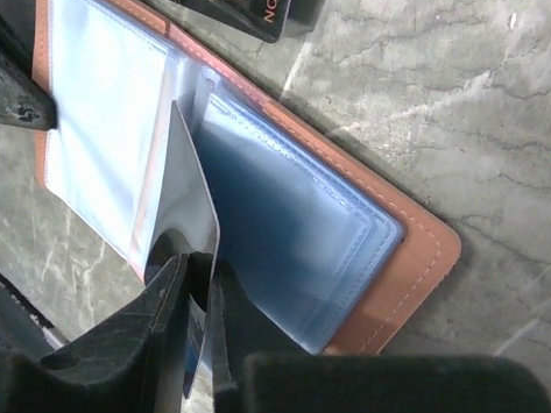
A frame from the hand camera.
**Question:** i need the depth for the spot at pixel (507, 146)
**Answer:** 102 mm.

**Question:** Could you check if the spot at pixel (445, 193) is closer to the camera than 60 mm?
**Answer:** Nope.

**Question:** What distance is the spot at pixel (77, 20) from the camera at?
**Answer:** 163 mm.

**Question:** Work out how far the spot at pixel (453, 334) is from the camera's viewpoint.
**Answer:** 122 mm.

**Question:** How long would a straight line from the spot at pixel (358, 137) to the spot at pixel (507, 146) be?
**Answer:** 32 mm.

